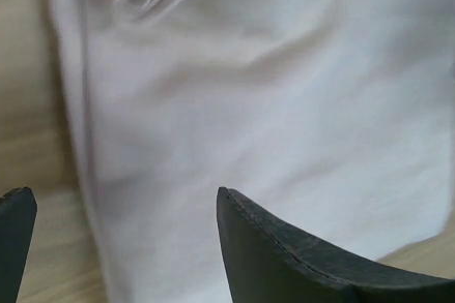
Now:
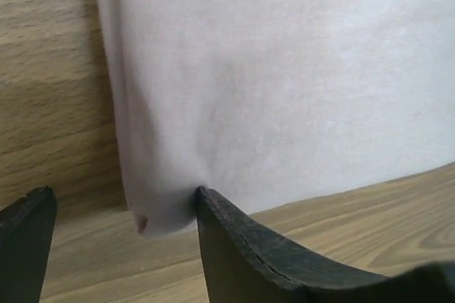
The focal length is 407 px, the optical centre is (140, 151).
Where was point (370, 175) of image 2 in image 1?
hidden
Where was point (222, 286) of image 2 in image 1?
on the gripper
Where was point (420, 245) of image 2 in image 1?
out of view
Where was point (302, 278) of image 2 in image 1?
on the gripper
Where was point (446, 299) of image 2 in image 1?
on the gripper
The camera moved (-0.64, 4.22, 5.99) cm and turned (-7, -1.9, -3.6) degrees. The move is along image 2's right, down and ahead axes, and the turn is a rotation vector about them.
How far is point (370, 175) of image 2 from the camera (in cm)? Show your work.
Same point in image 1: hidden, so can't triangulate
Depth ≈ 17.9 cm
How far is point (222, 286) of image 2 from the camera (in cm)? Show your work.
Same point in image 1: it moves with the camera, so can't triangulate
Depth ≈ 10.5 cm
